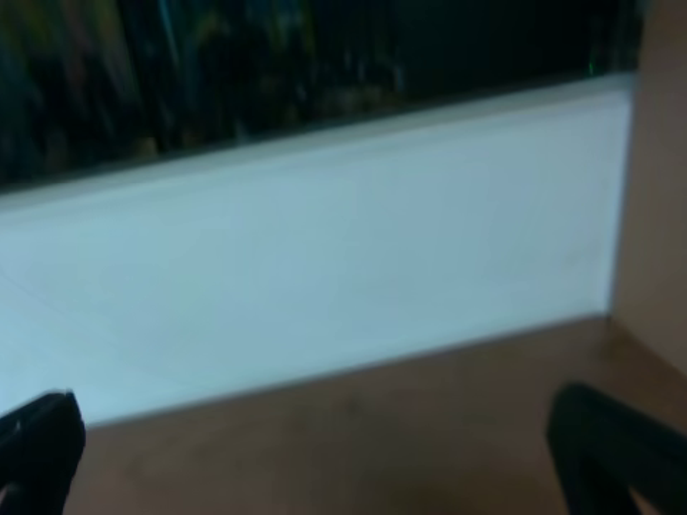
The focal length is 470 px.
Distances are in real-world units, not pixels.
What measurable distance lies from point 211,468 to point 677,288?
2.242 feet

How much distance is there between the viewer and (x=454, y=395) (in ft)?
2.295

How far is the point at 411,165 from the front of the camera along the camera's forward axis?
64.7 cm

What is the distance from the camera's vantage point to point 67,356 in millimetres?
653

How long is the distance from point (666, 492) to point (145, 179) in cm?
60.0

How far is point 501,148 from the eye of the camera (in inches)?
26.30

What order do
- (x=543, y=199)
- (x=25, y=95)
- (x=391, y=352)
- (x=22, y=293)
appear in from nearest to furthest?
(x=25, y=95) → (x=22, y=293) → (x=543, y=199) → (x=391, y=352)

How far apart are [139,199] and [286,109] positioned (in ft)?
0.740

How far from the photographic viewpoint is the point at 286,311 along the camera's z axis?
70.1 centimetres

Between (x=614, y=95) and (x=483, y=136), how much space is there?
192mm

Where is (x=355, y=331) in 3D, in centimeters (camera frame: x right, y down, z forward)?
(1.7, 11.7, 74.5)

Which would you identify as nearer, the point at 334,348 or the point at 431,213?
the point at 431,213

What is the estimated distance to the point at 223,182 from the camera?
596 millimetres

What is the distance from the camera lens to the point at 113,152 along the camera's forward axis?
58.4cm

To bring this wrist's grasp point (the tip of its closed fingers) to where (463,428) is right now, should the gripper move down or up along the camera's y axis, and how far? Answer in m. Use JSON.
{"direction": "down", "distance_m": 0.197}

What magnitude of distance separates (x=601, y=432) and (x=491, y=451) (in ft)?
1.929

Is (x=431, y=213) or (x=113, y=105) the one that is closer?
(x=113, y=105)

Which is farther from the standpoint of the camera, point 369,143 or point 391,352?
point 391,352

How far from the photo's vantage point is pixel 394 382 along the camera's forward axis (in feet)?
2.414

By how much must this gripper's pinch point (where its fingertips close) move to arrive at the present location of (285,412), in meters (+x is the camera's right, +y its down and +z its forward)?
(-0.081, 0.202, 0.607)

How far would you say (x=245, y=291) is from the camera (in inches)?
26.40

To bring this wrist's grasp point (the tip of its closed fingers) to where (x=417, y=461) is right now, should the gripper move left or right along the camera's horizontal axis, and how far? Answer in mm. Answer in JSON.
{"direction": "right", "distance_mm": 102}

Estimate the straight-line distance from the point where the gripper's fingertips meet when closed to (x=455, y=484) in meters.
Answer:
0.552

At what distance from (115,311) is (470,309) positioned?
1.798 ft

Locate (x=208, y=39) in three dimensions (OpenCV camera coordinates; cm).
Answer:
(-16.6, -26.7, 55.3)

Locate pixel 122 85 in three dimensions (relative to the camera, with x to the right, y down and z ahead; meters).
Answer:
(-0.276, -0.215, 0.553)

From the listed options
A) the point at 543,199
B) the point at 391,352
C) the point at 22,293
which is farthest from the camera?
the point at 391,352
